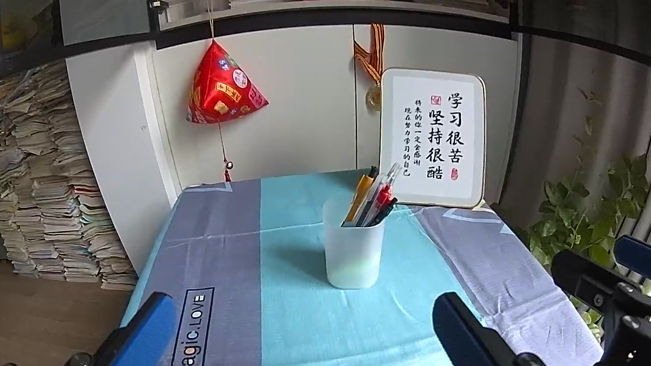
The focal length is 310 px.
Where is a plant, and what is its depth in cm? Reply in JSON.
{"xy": [572, 222], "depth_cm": 47.7}
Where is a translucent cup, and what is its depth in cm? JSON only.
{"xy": [353, 252], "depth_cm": 33.8}
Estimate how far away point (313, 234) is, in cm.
47.1
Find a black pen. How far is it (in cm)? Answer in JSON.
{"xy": [383, 213], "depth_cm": 32.5}
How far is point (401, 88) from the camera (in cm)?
49.9
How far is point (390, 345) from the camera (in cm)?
29.5
